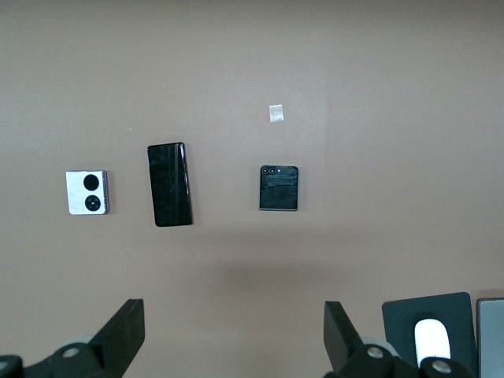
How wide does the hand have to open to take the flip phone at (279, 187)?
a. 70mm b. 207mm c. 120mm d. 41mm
a
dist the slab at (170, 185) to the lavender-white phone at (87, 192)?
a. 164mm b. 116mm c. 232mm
a
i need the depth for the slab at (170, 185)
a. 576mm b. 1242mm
a
